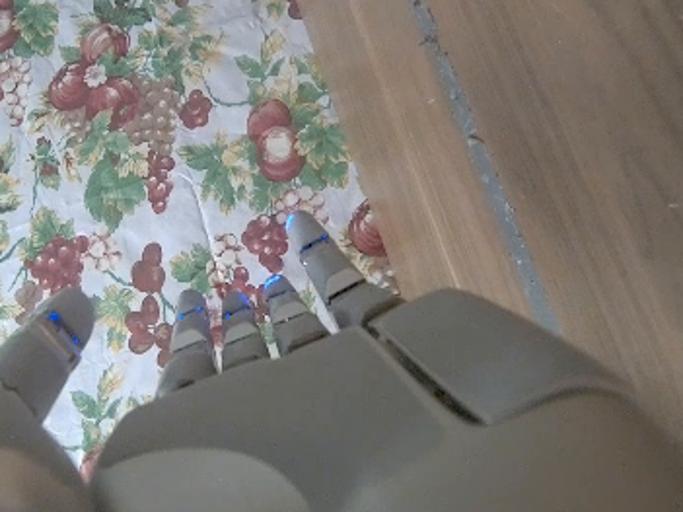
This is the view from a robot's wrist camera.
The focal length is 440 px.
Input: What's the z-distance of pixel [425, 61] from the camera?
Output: 0.286 metres, roughly.
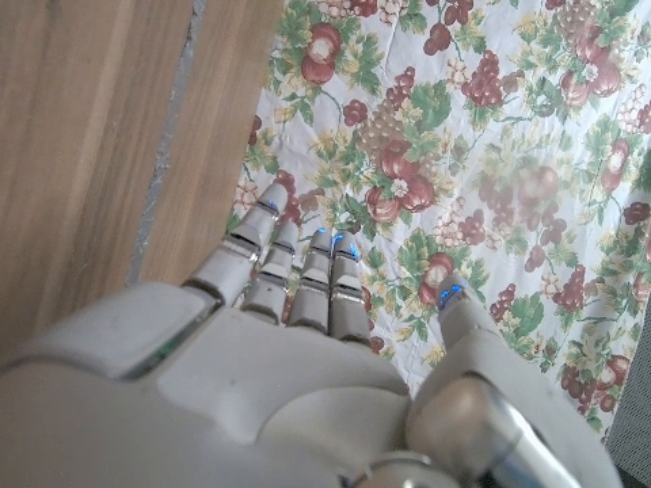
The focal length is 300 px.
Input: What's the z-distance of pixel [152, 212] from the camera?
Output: 0.269 metres, roughly.
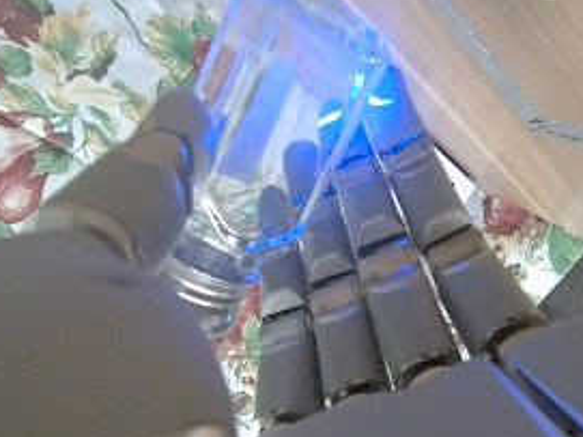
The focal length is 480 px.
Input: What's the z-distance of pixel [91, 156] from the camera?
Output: 0.438 metres, roughly.
